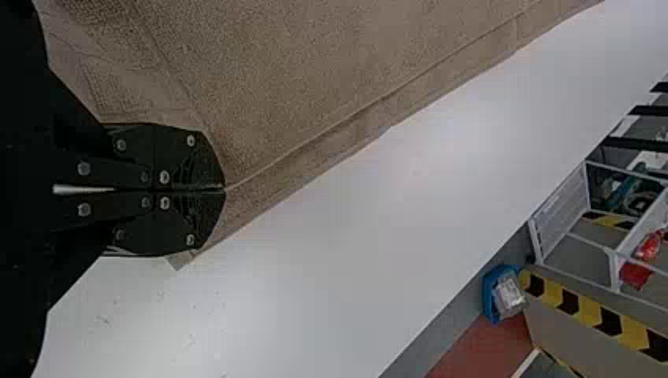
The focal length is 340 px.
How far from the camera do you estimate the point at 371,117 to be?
310 millimetres

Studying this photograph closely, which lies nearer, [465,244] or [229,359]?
[229,359]

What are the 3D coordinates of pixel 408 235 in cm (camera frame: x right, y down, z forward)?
(7.6, 5.2, 37.1)

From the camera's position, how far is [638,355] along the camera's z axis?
5.295 feet

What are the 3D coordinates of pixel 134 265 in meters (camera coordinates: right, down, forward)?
(-0.142, 0.054, 0.236)

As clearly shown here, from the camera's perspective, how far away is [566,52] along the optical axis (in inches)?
17.34

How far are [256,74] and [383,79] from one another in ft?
0.378

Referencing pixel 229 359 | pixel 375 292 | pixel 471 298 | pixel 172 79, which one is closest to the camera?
pixel 172 79

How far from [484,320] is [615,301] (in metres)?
0.663

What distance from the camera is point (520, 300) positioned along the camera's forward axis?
1.883m

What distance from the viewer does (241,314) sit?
0.290 m

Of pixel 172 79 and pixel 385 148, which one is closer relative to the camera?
pixel 172 79

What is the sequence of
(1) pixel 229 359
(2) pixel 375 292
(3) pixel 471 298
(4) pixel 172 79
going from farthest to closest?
(3) pixel 471 298 > (2) pixel 375 292 > (1) pixel 229 359 > (4) pixel 172 79

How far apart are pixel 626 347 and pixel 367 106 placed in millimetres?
2095

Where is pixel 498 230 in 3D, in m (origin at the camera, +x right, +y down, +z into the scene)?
(0.211, 0.057, 0.450)

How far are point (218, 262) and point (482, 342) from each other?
2.291 metres

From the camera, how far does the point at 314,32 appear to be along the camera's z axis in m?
0.268

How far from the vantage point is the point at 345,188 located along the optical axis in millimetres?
317

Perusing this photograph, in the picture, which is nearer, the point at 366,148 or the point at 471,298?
the point at 366,148

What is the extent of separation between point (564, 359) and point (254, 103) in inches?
109.40

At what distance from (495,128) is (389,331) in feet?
0.878

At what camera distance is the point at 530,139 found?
17.45 inches

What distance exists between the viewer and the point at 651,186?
2.168 m
